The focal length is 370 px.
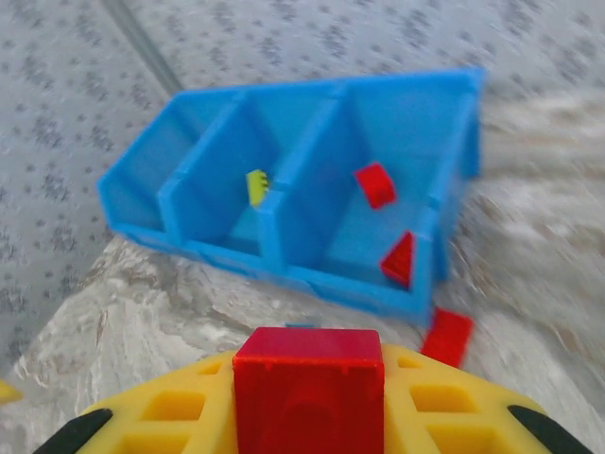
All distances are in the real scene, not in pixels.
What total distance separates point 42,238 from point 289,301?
44.7 centimetres

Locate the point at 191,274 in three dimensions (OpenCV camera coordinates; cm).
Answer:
(-15.0, 6.3, 49.4)

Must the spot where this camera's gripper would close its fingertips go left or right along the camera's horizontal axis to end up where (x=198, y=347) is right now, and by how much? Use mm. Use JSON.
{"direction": "left", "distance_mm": 120}

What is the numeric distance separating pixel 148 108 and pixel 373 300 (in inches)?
24.22

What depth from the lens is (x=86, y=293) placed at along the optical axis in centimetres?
55.5

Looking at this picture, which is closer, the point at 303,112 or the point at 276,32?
the point at 303,112

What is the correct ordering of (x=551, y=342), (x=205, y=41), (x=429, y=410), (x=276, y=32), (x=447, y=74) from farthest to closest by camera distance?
(x=205, y=41) > (x=276, y=32) > (x=447, y=74) > (x=551, y=342) > (x=429, y=410)

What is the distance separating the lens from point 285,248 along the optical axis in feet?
1.187

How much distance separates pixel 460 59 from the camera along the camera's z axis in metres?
0.473

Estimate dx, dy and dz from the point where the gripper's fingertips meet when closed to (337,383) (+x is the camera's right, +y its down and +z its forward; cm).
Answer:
(0.5, -0.6, -2.3)

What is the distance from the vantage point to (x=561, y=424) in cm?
26.2

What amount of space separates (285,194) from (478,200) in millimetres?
212

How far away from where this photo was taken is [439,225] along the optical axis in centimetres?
28.1

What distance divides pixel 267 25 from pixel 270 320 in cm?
43.3

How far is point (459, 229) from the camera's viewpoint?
15.18 inches

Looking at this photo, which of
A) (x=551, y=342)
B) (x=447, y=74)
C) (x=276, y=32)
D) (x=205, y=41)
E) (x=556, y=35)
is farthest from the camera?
(x=205, y=41)

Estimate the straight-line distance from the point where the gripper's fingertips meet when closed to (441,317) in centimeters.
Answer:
25.7

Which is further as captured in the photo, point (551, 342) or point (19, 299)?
point (19, 299)

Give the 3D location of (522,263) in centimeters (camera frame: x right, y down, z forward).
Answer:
(20.3, 3.3, 34.0)

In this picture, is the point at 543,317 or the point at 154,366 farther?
the point at 154,366

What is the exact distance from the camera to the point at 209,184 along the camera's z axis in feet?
1.537

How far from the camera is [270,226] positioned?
1.139 ft

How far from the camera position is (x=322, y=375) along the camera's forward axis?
7.0cm

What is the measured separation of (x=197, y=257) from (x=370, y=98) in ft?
0.929

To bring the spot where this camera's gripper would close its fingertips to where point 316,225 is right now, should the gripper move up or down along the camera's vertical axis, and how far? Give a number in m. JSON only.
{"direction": "up", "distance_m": 0.037}

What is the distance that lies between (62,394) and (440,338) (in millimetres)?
452

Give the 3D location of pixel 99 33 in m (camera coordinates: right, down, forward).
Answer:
(-0.347, -0.330, 0.621)
